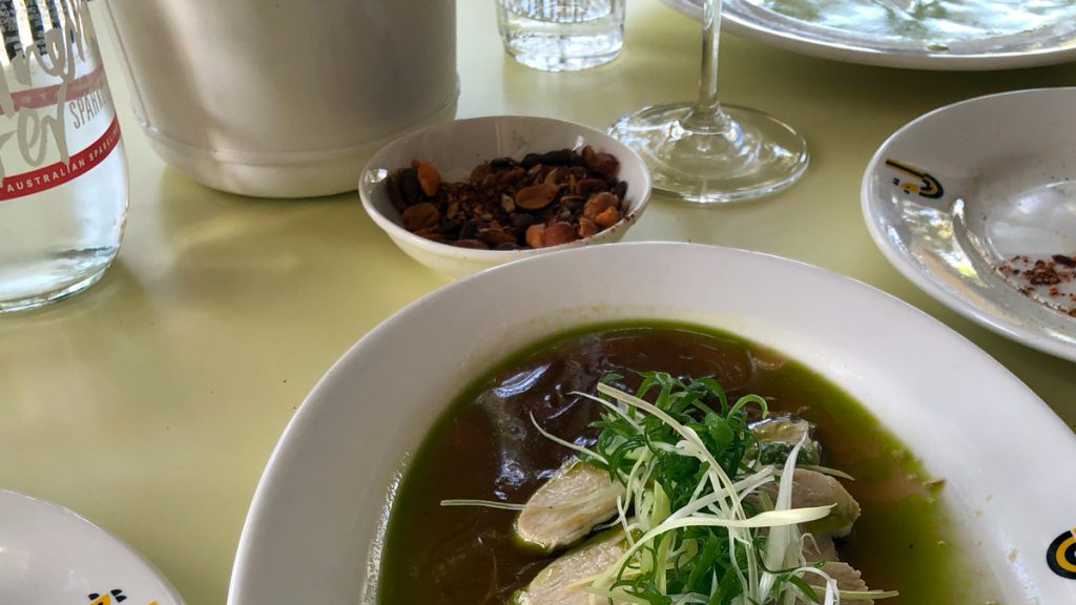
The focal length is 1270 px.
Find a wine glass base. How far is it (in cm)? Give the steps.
Pixel: (714, 153)
Endpoints: (611, 133), (806, 166)
Size in pixels = sqrt((806 - 611)^2 + (166 - 133)^2) = 198 px
Physical size: about 8.3 cm
Depth = focal length * physical size / size in pixels = 1270 * 8.3 / 198 = 53.2 cm
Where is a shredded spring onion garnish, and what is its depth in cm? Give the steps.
Pixel: (698, 502)
Endpoints: (584, 395), (852, 602)
Size in pixels = sqrt((852 - 584)^2 + (602 - 395)^2) = 339 px
Physical size: about 9.2 cm
Depth = focal length * physical size / size in pixels = 1270 * 9.2 / 339 = 34.5 cm
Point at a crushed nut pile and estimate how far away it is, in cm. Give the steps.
Pixel: (512, 200)
Endpoints: (396, 208), (626, 190)
Size in pixels = sqrt((626 - 396)^2 + (208 - 190)^2) = 231 px
Physical size: about 8.6 cm
Depth = focal length * physical size / size in pixels = 1270 * 8.6 / 231 = 47.3 cm
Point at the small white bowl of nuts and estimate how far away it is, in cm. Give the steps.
Pixel: (502, 189)
Endpoints: (363, 199), (648, 183)
Size in pixels = sqrt((648 - 363)^2 + (199 - 183)^2) = 285 px
Physical size: about 10.7 cm
Depth = focal length * physical size / size in pixels = 1270 * 10.7 / 285 = 47.7 cm
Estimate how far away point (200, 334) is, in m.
0.45
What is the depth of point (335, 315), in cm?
45.4
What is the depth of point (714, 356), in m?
0.41
